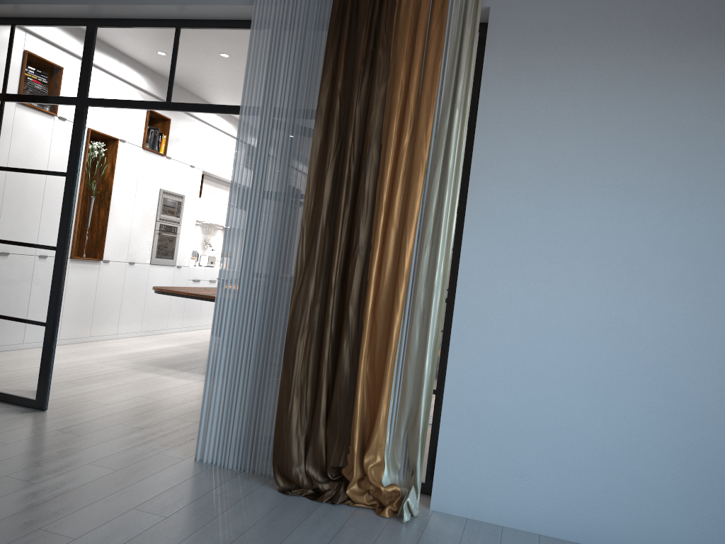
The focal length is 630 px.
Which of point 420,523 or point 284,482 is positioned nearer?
point 420,523

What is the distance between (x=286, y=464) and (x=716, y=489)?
2092mm

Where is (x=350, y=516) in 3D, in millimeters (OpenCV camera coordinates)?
(-57, 1283, 3085)

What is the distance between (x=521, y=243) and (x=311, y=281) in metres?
1.13

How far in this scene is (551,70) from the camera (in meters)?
3.28

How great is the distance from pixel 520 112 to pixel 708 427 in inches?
70.8

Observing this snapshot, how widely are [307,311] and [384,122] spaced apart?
3.64 ft

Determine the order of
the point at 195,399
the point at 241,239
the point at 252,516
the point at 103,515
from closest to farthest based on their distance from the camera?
the point at 103,515 < the point at 252,516 < the point at 241,239 < the point at 195,399

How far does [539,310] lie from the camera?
127 inches

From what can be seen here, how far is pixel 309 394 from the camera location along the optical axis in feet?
11.0

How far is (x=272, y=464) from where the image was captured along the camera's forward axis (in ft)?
10.8

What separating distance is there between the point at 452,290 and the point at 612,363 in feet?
3.02

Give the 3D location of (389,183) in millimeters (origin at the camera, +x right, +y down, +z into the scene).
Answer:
(144, -388, 3395)

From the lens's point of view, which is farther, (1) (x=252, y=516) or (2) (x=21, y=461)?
(2) (x=21, y=461)

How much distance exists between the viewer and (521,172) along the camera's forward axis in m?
3.29

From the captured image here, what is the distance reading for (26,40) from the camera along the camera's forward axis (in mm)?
4475

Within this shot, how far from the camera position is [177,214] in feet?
28.6

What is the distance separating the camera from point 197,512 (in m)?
2.91

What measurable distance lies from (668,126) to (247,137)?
89.0 inches

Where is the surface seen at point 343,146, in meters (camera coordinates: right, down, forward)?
(-0.10, -0.60, 3.45)

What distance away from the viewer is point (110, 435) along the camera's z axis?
3.90 metres

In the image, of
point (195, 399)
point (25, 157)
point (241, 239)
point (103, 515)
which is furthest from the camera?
point (195, 399)

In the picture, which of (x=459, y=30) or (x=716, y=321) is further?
(x=459, y=30)
